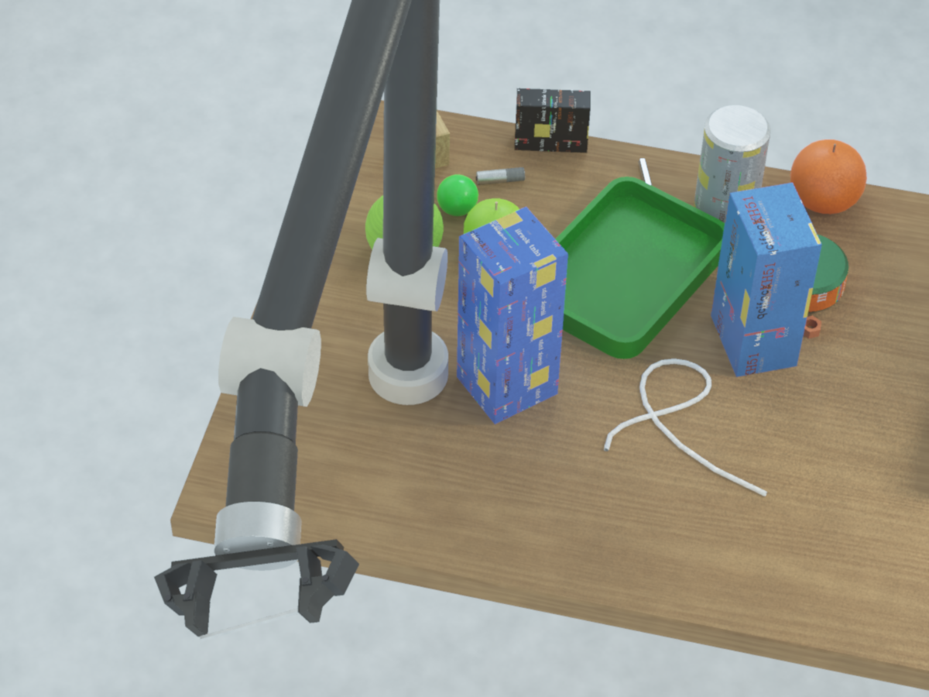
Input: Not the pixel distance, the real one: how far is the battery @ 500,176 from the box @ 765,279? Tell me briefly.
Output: Looks like 1.2 ft.
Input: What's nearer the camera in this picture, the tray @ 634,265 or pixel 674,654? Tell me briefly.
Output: The tray @ 634,265.
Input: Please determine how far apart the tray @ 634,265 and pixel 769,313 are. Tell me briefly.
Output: Just about 0.7 ft.
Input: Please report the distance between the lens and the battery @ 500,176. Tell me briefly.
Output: Maybe 7.3 ft.
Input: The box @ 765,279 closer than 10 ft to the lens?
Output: Yes.
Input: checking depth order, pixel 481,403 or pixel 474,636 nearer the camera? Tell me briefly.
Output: Pixel 481,403 is in front.
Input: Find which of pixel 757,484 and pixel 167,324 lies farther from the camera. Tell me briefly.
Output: Pixel 167,324.
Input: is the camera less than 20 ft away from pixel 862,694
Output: Yes.
